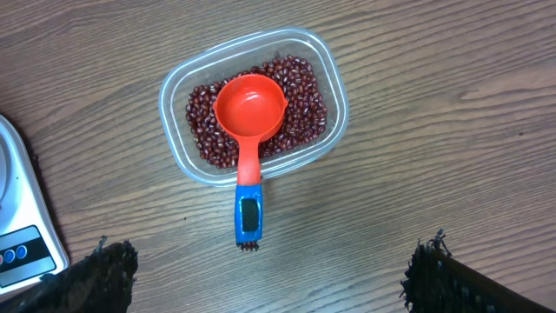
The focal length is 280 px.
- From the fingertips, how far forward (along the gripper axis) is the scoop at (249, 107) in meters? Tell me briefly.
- 0.197 metres or so.
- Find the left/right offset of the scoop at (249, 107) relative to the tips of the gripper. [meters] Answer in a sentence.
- My estimate is 0.027 metres to the left.
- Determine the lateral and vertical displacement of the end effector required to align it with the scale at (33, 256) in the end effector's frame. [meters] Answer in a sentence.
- The sideways and vertical offset from the gripper's axis to the scale at (33, 256) is 0.269 metres to the left and 0.160 metres down.
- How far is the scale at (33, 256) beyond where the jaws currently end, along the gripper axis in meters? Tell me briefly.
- 0.161 metres along the approach axis.
